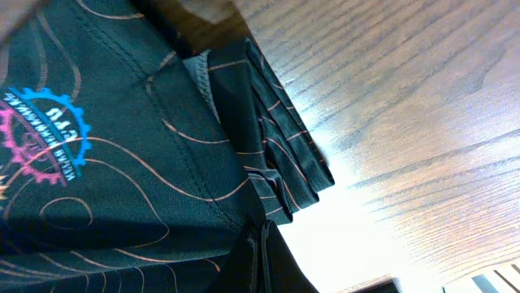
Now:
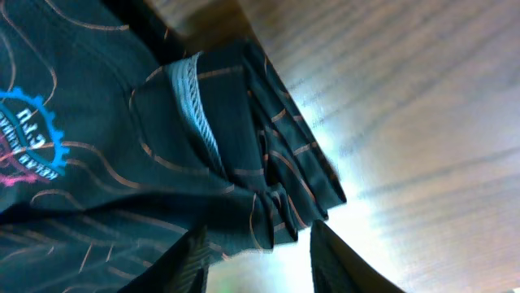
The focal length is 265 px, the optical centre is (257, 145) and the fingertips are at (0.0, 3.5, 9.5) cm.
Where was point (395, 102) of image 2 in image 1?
[386, 102]
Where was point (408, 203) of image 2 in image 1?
[397, 191]
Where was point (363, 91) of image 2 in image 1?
[360, 94]
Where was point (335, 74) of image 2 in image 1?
[338, 80]
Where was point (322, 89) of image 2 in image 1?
[327, 93]
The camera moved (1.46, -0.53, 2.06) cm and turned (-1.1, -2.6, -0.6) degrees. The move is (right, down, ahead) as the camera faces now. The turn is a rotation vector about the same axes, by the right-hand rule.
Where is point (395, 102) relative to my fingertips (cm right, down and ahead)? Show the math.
Same point in image 1: (386, 102)
Lens distortion: small
Corrected for the turn = (386, 102) rotated by (1.1, 2.6, 0.6) degrees = (402, 97)
Disparity in x = 402 - 395 = 7 px, too small to triangulate
Estimated depth: about 11.9 cm
Right of the camera = (x - centre x) * depth / focal length = (395 - 257) * 11.9 / 265 = 6.2 cm
Down from the camera = (y - centre y) * depth / focal length = (102 - 145) * 11.9 / 265 = -1.9 cm
Offset = (right, down, depth) - fingertips = (6.2, -1.9, 11.9) - (0.0, 3.5, 9.5) = (6.2, -5.4, 2.4) cm
Between the fingers? no
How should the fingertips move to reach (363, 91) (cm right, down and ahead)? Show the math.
Same point in image 1: (360, 94)
Lens distortion: small
Corrected for the turn = (360, 94) rotated by (1.1, 2.6, 0.6) degrees = (375, 89)
Disparity in x = 375 - 363 = 12 px
Pixels from centre = 375 - 257 = 118 px
Depth = (focal length * move right - pixels from centre * move ahead) / disparity = (265 * 1.46 - 118 * 2.06) / 12 = (386.9 - 243.08) / 12 = 143.82 / 12 = 12.0 cm
Right of the camera = (x - centre x) * depth / focal length = (363 - 257) * 12.0 / 265 = 4.8 cm
Down from the camera = (y - centre y) * depth / focal length = (91 - 145) * 12.0 / 265 = -2.4 cm
Offset = (right, down, depth) - fingertips = (4.8, -2.4, 12.0) - (0.0, 3.5, 9.5) = (4.8, -5.9, 2.5) cm
Between the fingers? no
